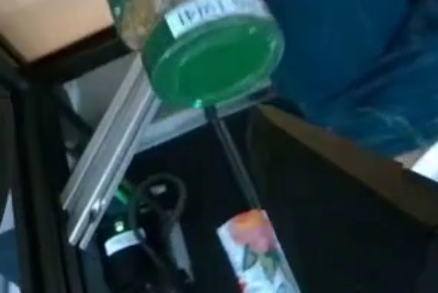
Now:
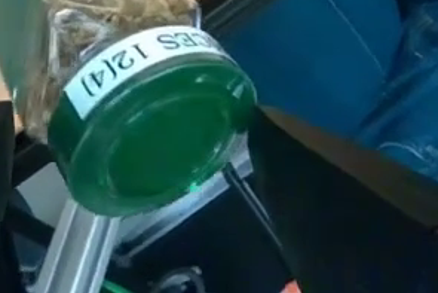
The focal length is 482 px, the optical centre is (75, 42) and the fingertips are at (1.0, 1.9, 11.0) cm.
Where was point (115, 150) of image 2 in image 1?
[184, 63]
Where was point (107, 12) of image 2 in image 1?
out of view
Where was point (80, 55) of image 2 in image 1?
out of view
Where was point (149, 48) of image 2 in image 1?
[225, 3]
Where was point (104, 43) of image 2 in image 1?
out of view
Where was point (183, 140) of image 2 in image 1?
[228, 67]
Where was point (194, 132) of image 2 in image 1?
[237, 63]
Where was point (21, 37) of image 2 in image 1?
out of view
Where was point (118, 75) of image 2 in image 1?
[203, 16]
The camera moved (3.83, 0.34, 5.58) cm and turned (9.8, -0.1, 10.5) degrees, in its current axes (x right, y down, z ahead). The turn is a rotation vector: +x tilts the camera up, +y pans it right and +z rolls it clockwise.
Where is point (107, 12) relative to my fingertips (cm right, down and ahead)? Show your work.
Match in image 1: out of view, so can't triangulate
Estimated depth ≈ 10.8 cm
Right of the camera = (x - centre x) × depth / focal length = (107 - 75) × 10.8 / 482 = 0.7 cm
Down from the camera = (y - centre y) × depth / focal length = (12 - 42) × 10.8 / 482 = -0.7 cm
From the fingertips = (right, down, depth) - fingertips = (0.7, -0.7, 10.8) - (1.0, 1.9, 11.0) = (-0.3, -2.6, -0.2) cm
Between the fingers? no
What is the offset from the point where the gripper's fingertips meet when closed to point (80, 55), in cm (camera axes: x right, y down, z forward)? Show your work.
Match in image 1: out of view, so can't triangulate
Estimated depth ≈ 10.3 cm
Right of the camera = (x - centre x) × depth / focal length = (80 - 75) × 10.3 / 482 = 0.1 cm
Down from the camera = (y - centre y) × depth / focal length = (55 - 42) × 10.3 / 482 = 0.3 cm
From the fingertips = (right, down, depth) - fingertips = (0.1, 0.3, 10.3) - (1.0, 1.9, 11.0) = (-0.9, -1.6, -0.7) cm
Between the fingers? maybe
